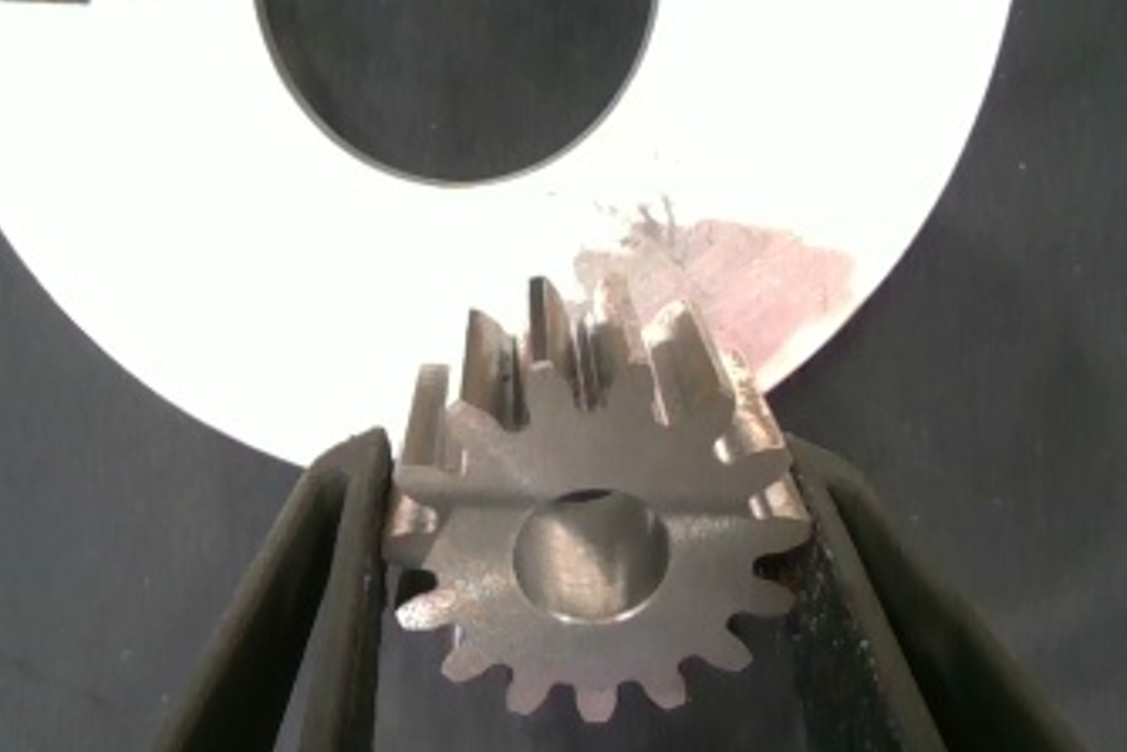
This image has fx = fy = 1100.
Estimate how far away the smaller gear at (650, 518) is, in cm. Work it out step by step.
Real span ≈ 3.8 cm
Edges: (402, 457), (785, 552)
Span in the image = √((785 - 402)² + (552 - 457)²) = 395 px
Depth = focal length · real span / span in the image = 1100 · 3.8 / 395 = 10.6 cm
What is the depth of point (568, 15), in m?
0.144
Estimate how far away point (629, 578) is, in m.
0.112
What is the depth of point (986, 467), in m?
0.172
